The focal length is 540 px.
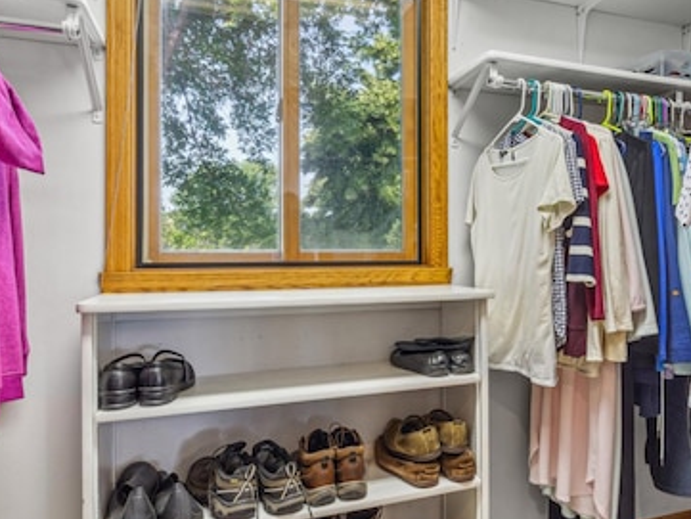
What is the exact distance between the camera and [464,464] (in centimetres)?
154

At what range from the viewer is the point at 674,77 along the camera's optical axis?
1.80 meters

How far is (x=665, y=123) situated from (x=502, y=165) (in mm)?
592

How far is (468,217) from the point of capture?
1.86 meters

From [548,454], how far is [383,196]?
1.03 meters

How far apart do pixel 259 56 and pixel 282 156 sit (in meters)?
0.33

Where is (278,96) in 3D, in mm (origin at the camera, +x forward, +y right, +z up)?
(1852, -209, 544)

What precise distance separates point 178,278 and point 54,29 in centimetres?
72

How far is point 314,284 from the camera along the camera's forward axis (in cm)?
177

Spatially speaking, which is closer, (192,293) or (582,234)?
(582,234)

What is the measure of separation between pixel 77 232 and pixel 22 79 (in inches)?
17.1

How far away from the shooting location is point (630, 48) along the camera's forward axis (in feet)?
6.67

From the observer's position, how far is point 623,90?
6.08 ft

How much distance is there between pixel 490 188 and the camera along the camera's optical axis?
1736 mm

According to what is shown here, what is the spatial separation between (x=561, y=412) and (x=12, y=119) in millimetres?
1648

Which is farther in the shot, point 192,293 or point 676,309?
point 192,293

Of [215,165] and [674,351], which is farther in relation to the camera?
[215,165]

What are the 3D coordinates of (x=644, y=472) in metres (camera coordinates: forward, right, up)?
(2.02, 1.19, -0.85)

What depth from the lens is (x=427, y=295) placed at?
5.01 feet

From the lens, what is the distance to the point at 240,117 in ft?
6.02

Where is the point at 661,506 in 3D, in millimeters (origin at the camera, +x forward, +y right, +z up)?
(2052, 1281, -1002)
